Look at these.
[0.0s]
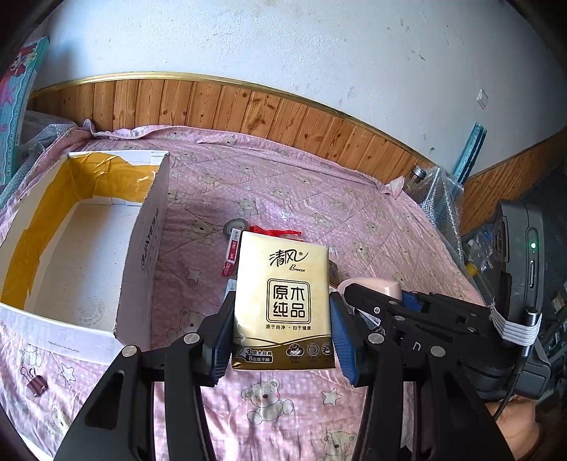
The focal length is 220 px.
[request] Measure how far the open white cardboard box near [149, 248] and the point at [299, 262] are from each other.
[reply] Around 21.9 cm.
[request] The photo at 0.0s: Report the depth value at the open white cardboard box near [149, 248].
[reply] About 24.2 cm.
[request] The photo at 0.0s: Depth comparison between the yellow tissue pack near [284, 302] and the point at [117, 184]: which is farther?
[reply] The point at [117, 184] is farther.
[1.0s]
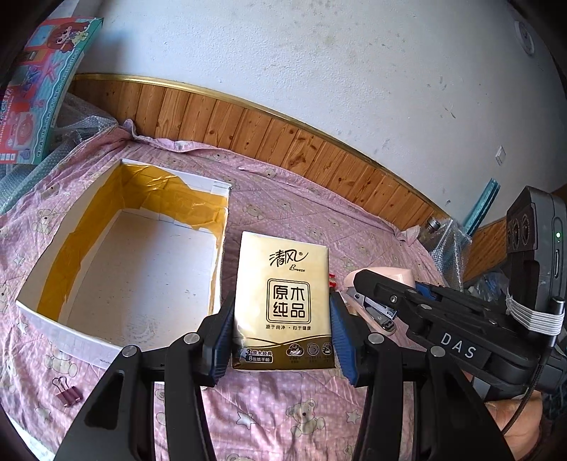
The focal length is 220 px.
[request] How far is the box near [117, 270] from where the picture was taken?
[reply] I'd say 27.7 cm.
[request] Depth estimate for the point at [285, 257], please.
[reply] 11.8 cm, roughly.
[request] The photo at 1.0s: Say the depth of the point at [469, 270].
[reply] 120.6 cm, roughly.
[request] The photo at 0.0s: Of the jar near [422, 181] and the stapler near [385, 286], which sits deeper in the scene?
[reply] The jar, I'd say.
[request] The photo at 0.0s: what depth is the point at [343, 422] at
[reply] Roughly 20.7 cm.
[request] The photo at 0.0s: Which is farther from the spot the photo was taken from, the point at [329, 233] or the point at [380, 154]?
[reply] That would be the point at [380, 154].
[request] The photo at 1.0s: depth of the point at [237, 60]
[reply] I'd estimate 47.1 cm.
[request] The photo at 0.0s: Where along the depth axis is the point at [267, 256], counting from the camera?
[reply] Approximately 11.6 cm.
